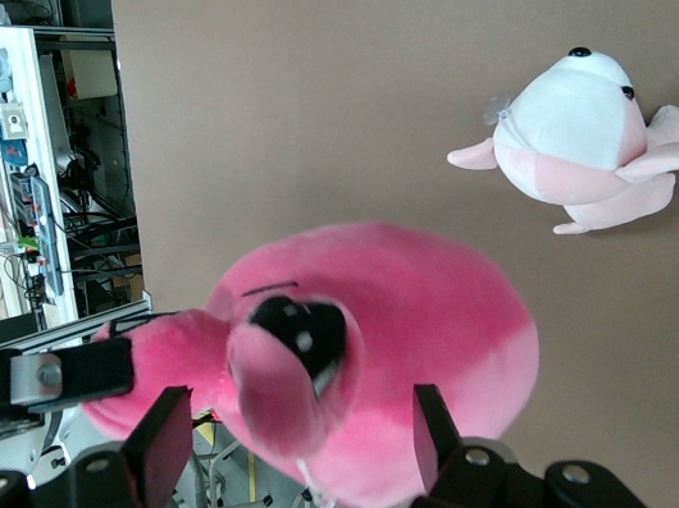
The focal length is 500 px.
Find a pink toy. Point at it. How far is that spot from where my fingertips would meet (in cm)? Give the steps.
Where the fingertips would meet: at (301, 402), depth ≈ 16.4 cm
Pink toy: at (574, 143), depth ≈ 33.7 cm
Forward = object depth − fingertip depth = 33.7 − 16.4 = 17.3 cm
Right of the fingertips ≈ 17.6 cm
Down from the fingertips ≈ -11.3 cm
Distance = √(forward² + right² + down²) = √(17.3² + 17.6² + (-11.3)²) = 27.1 cm
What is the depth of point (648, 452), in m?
0.499
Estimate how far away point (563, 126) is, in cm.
33.9
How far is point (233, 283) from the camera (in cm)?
24.7
